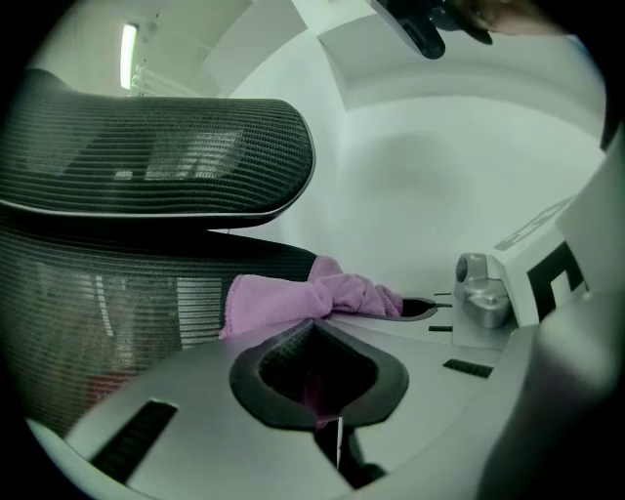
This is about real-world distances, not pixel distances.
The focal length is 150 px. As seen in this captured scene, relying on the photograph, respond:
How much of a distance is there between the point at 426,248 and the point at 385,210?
93 millimetres

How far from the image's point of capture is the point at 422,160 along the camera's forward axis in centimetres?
20.0

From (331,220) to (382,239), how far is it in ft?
0.35

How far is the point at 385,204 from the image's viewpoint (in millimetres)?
236

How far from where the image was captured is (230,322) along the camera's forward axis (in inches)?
3.82

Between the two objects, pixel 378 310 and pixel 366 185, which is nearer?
pixel 378 310

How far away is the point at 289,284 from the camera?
115 mm

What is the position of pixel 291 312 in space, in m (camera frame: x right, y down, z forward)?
(-0.016, 0.051, 0.107)

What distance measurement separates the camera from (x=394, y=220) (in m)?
0.23

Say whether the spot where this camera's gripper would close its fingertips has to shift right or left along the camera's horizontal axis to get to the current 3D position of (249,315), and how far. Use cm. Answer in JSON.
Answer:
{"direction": "left", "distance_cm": 5.6}

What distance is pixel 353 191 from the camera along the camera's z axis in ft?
0.89

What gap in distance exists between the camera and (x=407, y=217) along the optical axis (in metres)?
0.21

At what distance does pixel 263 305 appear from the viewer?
0.344 feet

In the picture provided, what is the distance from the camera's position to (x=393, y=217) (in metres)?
0.23

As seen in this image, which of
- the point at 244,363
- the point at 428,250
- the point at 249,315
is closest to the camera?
the point at 244,363

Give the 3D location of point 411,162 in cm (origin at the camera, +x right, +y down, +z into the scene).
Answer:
(17.7, -14.9, 21.1)

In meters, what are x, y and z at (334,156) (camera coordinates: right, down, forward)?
(0.046, -0.185, 0.274)

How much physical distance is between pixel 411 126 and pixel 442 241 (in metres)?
0.23

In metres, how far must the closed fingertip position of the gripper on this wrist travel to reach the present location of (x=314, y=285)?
0.02

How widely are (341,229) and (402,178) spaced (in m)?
0.15

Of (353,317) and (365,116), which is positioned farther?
(365,116)

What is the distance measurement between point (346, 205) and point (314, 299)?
21.3 cm

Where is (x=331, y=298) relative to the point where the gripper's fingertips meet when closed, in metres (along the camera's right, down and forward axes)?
(0.008, -0.009, 0.009)

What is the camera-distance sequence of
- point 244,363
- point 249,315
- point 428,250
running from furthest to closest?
point 428,250 > point 249,315 > point 244,363

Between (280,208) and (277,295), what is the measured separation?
6.6cm

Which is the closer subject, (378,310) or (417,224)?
(378,310)

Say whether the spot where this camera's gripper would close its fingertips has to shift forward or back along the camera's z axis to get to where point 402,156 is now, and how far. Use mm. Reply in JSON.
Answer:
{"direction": "forward", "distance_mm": 109}
